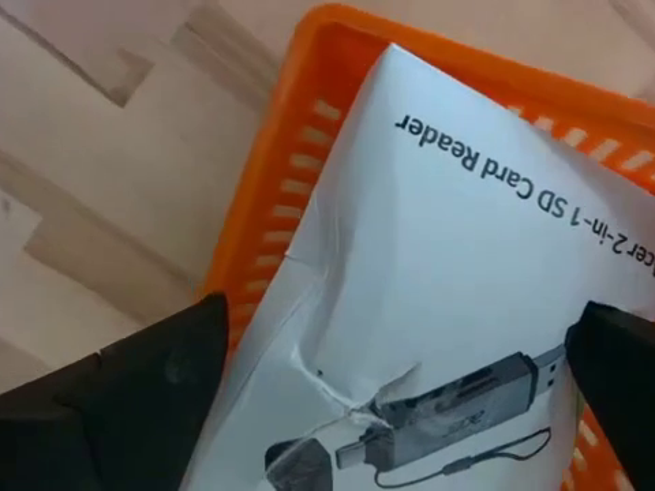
Tell me if the flat white packet at (475, 274) is farther away than the point at (63, 323). (Y/N)
N.
The flat white packet at (475, 274) to the point at (63, 323), how far? Answer in a sentence.
I'd say 0.141 m.
How far from the camera would you say the point at (519, 330) is? Answer in a sentence.
The depth is 0.095 m.
